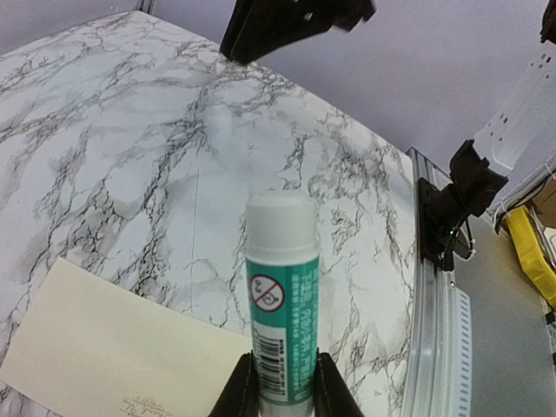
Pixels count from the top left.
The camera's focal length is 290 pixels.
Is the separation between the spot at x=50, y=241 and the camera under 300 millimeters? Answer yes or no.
Yes.
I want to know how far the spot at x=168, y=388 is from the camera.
That's 17.1 centimeters.
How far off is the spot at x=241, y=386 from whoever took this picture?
Around 7.1 centimeters.
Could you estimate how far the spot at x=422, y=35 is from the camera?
Roughly 44.5 centimeters.
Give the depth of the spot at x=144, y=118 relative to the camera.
Roughly 31.4 centimeters.
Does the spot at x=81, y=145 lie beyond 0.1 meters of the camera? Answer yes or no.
Yes.
